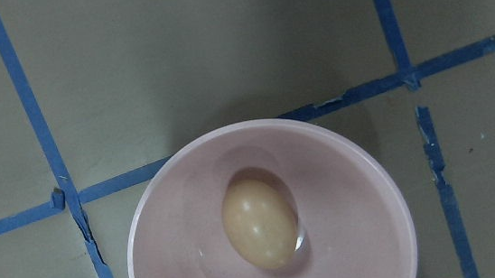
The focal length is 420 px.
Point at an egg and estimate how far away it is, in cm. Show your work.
Location: (258, 220)
Endpoints: (260, 181), (260, 267)
Span in the image = 267 - 181 = 86 px
True span ≈ 5.2 cm
Distance = focal length * true span / span in the image = 420 * 5.2 / 86 = 25.4 cm
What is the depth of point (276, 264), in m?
0.251
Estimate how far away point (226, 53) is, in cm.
26.7
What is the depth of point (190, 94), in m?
0.272
